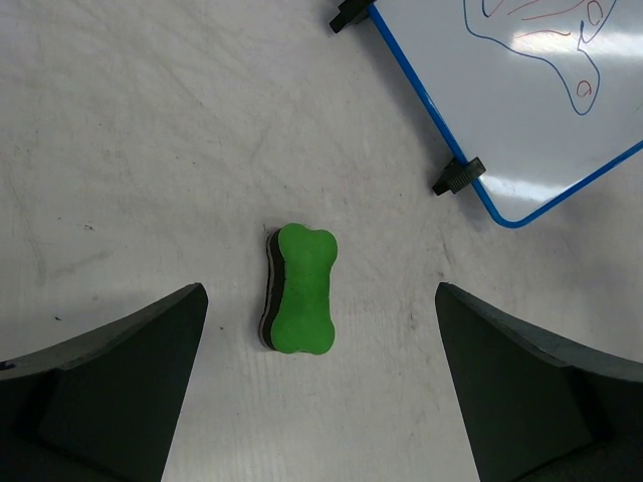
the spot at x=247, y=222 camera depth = 23 centimetres.
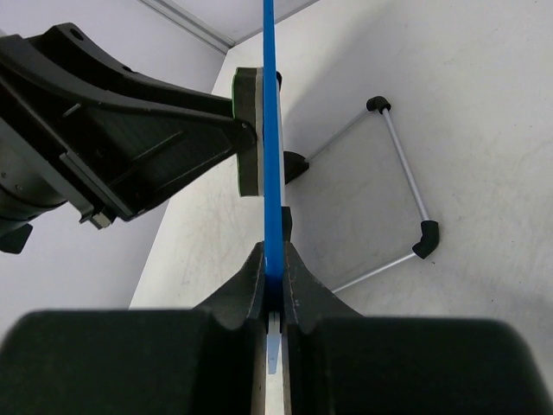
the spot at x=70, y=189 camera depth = 18 centimetres.
